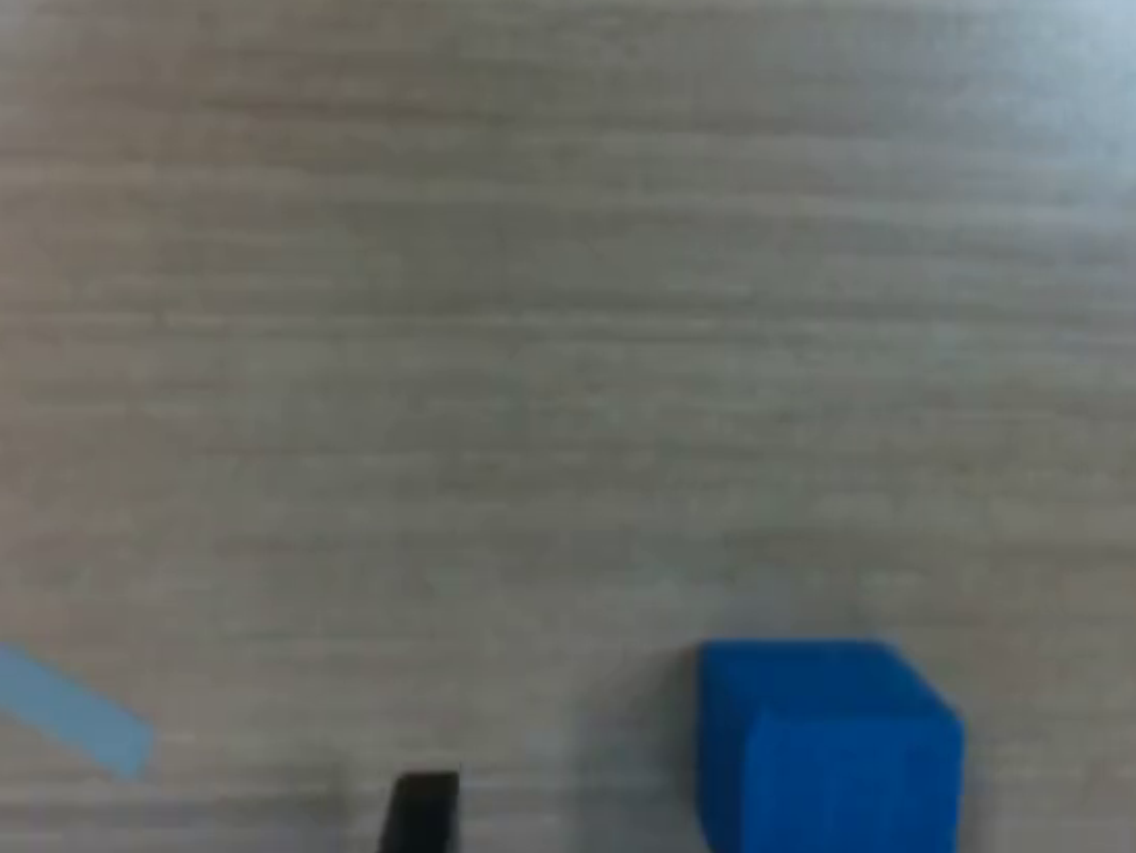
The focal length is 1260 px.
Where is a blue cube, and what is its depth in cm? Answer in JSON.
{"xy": [828, 746], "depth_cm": 14.4}
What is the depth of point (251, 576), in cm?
16.1
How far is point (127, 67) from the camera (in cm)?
15.1
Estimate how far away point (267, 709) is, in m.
0.164
